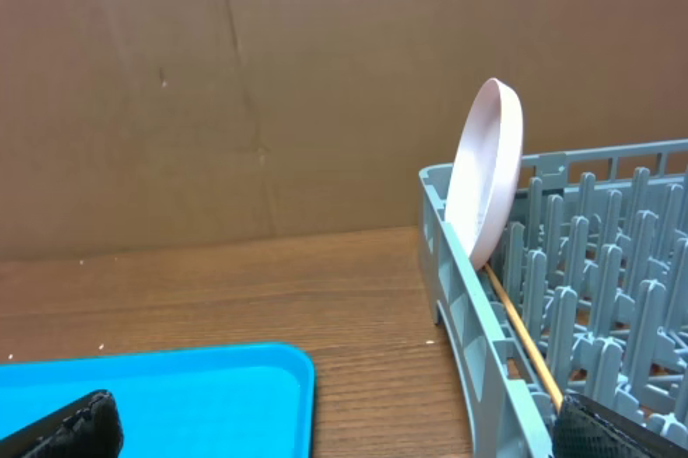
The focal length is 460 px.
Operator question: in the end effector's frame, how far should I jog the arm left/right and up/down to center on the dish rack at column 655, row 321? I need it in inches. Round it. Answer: right: 8 in, down: 3 in
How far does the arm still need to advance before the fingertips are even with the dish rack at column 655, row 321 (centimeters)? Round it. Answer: 17 cm
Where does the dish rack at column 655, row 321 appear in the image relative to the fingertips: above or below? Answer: above
